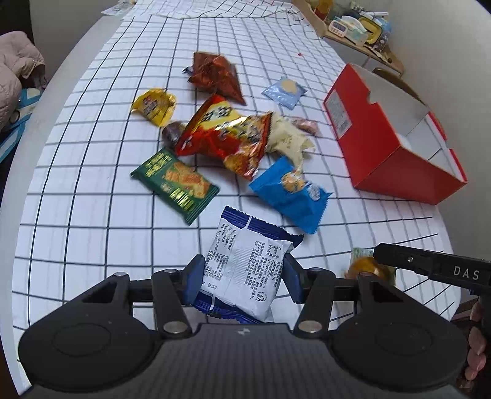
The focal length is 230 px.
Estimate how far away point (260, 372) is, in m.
0.043
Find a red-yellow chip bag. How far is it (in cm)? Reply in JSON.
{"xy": [217, 132], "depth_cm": 22.9}
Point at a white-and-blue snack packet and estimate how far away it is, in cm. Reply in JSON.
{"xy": [244, 258], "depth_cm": 14.6}
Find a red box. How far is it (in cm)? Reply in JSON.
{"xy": [391, 139], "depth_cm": 24.8}
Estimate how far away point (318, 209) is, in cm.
25.1
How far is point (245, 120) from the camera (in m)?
0.239
